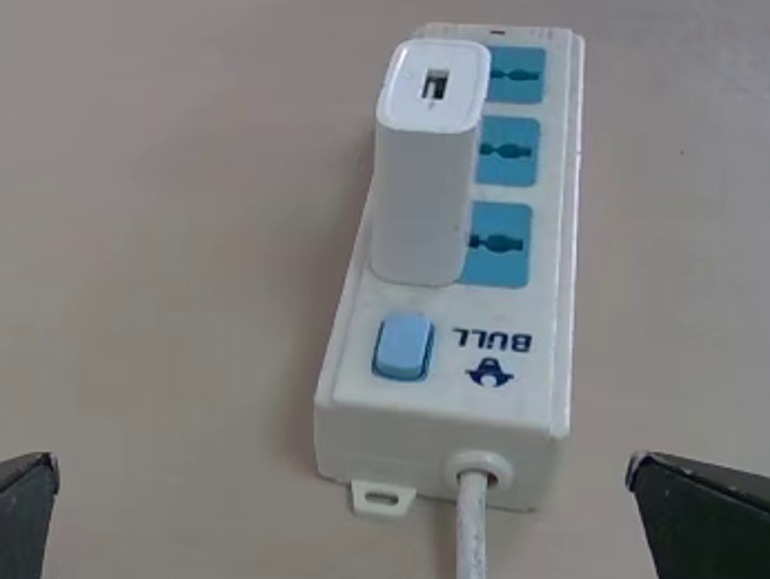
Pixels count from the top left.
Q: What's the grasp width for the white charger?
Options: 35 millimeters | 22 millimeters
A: 22 millimeters
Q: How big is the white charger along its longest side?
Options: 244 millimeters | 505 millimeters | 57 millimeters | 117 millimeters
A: 57 millimeters
